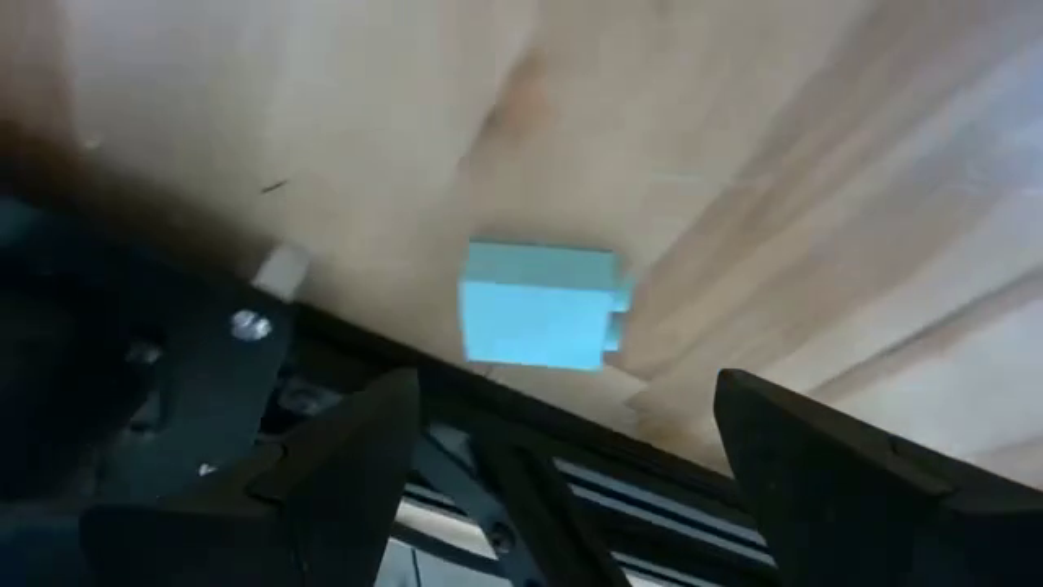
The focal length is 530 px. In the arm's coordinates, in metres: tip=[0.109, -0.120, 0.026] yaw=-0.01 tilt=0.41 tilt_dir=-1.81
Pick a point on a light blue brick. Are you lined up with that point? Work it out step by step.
Light blue brick: at (541, 305)
Spot straight below the gripper: (578, 282)
Error right in the image ≈ -0.009 m
Error up in the image ≈ -0.007 m
Image right, in the arm's axes = (cos(yaw), sin(yaw)) = (cos(-0.01), sin(-0.01)) = (1.000, -0.010)
Image up, in the arm's axes = (-sin(yaw), cos(yaw)) = (0.010, 1.000)
Move = error right × image right + error up × image up = -0.009 × (1.000, -0.010) + (-0.007) × (0.010, 1.000) = (-0.009, -0.007) m
Goal = tip + move = (0.109, -0.120) + (-0.009, -0.007) = (0.100, -0.127) m
Length of the move = √((-0.009)² + (-0.007)²) = 0.011 m
Lined up (within 0.02 m)? 0.011 < 0.02, so yes
